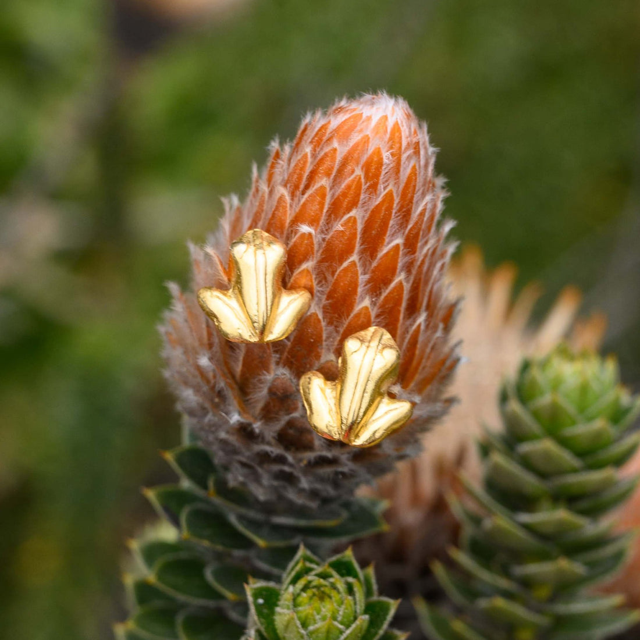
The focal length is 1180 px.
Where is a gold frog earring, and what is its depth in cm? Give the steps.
Position in the image: (358, 391)
Edges: (336, 439), (386, 331)
Size in pixels = √((386 − 336)² + (439 − 331)²) = 119 px
Actual size ≈ 1.1 cm
Distance from the camera = focal length × actual size / size in pixels = 1180 × 1.1 / 119 = 10.9 cm
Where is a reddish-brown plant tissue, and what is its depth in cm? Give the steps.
Position in the image: (352, 286)
Edges: (256, 494), (397, 100)
Size in pixels = √((397 − 256)² + (494 − 100)²) = 418 px
Actual size ≈ 4.1 cm
Distance from the camera = focal length × actual size / size in pixels = 1180 × 4.1 / 418 = 11.6 cm
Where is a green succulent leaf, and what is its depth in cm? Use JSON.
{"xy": [185, 580], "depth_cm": 13.7}
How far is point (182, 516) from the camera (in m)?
0.131
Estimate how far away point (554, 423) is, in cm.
14.4
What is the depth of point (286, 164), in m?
0.117
